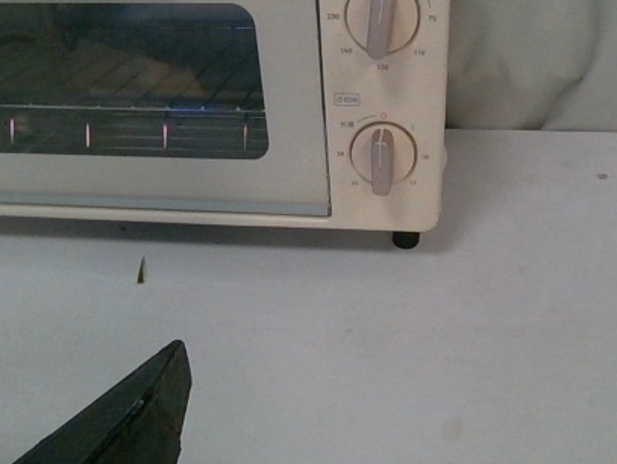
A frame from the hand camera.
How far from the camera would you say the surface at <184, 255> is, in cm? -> Maybe 39.0 cm.
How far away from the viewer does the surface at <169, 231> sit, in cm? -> Roughly 41.4 cm.
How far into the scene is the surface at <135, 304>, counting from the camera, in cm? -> It's roughly 35.3 cm from the lens.
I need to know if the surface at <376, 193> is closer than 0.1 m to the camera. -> No.
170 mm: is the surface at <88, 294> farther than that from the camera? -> Yes.
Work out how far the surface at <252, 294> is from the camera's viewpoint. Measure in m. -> I'd say 0.352 m.
